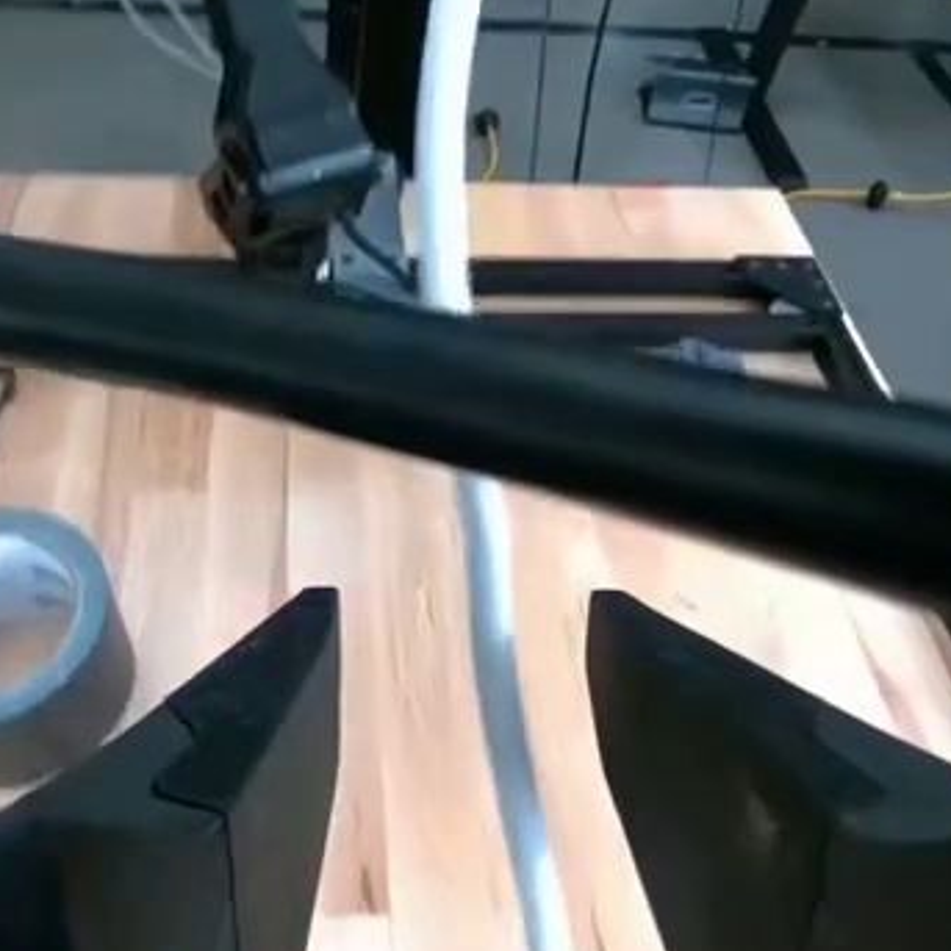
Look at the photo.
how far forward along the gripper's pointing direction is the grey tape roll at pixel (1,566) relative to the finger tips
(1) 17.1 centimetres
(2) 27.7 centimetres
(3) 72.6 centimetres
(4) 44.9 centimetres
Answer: 2
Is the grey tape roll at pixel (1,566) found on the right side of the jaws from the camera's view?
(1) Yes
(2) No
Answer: 2
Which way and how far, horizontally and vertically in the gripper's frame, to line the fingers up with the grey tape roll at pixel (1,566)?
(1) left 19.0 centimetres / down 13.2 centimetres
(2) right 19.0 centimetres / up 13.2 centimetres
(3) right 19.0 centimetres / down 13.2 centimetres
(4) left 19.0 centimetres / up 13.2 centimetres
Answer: 1
